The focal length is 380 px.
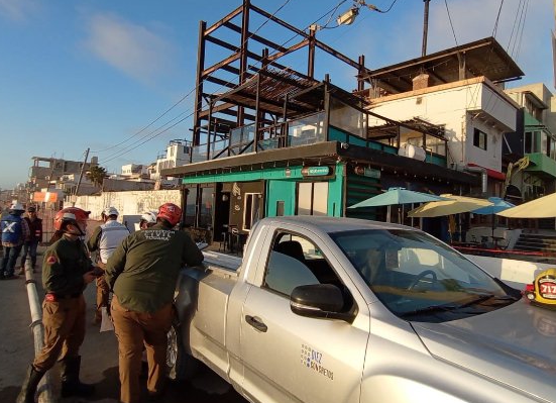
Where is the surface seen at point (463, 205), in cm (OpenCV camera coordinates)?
(477, 9, 950)

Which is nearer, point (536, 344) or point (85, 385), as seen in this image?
point (536, 344)

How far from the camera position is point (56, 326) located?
3.54 metres

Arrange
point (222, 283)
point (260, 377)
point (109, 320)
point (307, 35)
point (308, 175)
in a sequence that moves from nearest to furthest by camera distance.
point (260, 377) < point (222, 283) < point (109, 320) < point (308, 175) < point (307, 35)

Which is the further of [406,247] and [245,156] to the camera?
[245,156]

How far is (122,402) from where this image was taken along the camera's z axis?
3417 mm

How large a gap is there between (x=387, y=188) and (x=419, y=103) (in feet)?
20.8

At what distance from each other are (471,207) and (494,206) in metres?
1.19

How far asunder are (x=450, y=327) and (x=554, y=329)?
2.02 feet

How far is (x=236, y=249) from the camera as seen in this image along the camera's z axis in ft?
46.3

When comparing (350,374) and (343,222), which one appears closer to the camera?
(350,374)

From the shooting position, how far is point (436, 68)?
59.0ft

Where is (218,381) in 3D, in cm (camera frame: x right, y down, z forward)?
(-62, 187, 406)

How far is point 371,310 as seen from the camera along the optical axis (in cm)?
215

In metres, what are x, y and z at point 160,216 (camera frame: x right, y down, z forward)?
(-1.12, 0.14, 3.68)

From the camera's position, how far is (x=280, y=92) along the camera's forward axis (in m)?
16.0

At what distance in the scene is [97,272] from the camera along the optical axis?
3.91 m

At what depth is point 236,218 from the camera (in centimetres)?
1507

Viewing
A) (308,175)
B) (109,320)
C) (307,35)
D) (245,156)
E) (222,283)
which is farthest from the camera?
(307,35)

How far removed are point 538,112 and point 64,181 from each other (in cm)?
6753

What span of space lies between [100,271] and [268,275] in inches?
77.6

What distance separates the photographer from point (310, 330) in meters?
2.35

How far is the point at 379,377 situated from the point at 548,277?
1.44 meters
